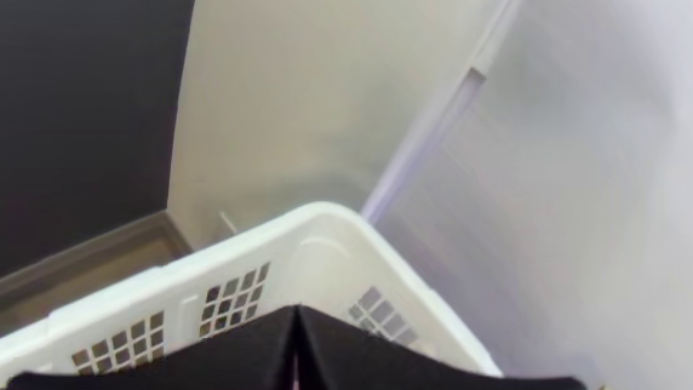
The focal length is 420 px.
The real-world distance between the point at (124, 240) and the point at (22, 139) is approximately 56 cm.
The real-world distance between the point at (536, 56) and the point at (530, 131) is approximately 9 cm.
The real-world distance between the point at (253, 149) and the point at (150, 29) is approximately 34 cm.
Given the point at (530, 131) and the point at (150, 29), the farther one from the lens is the point at (150, 29).
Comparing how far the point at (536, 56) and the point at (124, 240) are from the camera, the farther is the point at (124, 240).
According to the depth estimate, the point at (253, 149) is 82 cm from the camera.
